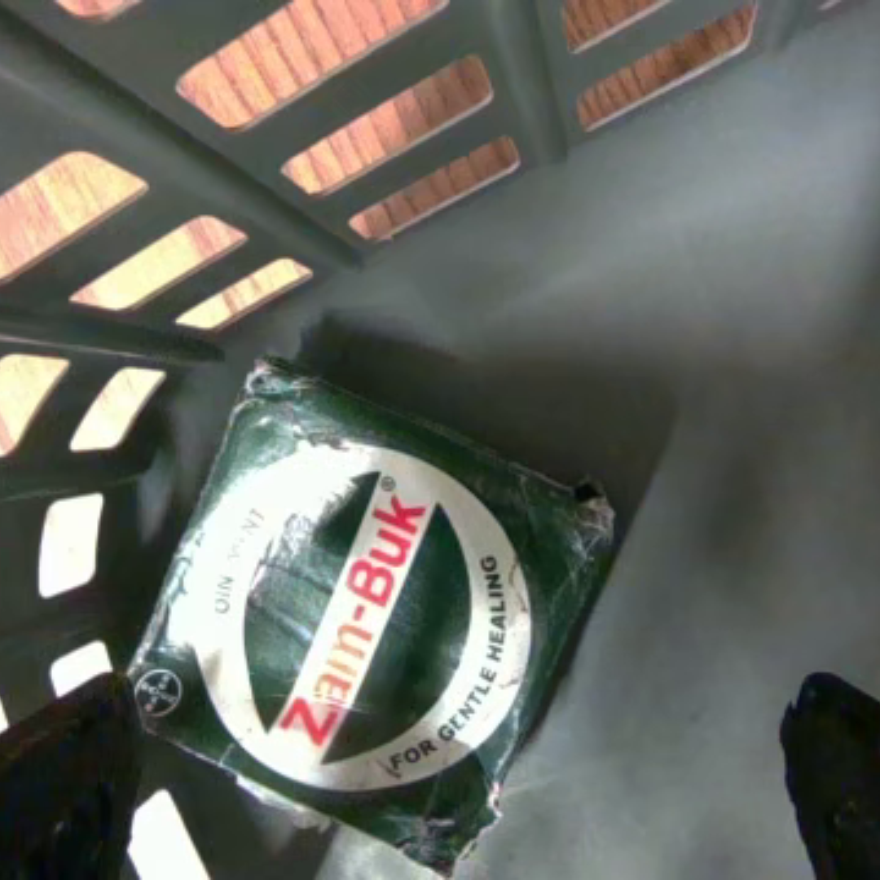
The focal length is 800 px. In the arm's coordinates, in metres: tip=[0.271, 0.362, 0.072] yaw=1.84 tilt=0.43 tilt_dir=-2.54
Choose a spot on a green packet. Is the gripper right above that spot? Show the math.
Green packet: pixel (387, 573)
Spot straight below the gripper: (480, 639)
Gap right in the picture ≈ -0.015 m
Gap up in the picture ≈ 0.010 m
Picture right, in the arm's axes = (cos(yaw), sin(yaw)) = (cos(1.84), sin(1.84)) = (-0.266, 0.964)
Picture up, in the arm's axes = (-sin(yaw), cos(yaw)) = (-0.964, -0.266)
Move = gap right × picture right + gap up × picture up = -0.015 × (-0.266, 0.964) + 0.010 × (-0.964, -0.266) = (-0.006, -0.017) m
Goal = tip + move = (0.271, 0.362) + (-0.006, -0.017) = (0.265, 0.345) m
Length of the move = √((-0.006)² + (-0.017)²) = 0.018 m
Lined up (within 0.02 m)? 0.018 < 0.02, so yes
